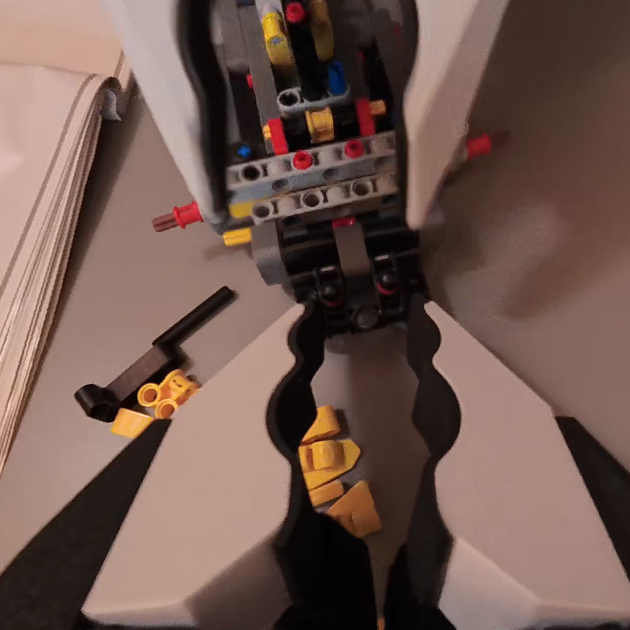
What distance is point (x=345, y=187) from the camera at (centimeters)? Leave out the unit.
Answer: 16.5
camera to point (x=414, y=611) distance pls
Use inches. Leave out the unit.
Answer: 5.1
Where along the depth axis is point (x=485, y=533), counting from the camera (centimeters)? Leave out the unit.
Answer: 6.8
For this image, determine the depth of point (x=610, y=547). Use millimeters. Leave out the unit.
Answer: 64
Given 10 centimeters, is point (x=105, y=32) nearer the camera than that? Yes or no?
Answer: No.
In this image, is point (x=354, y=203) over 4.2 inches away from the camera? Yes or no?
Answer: Yes.
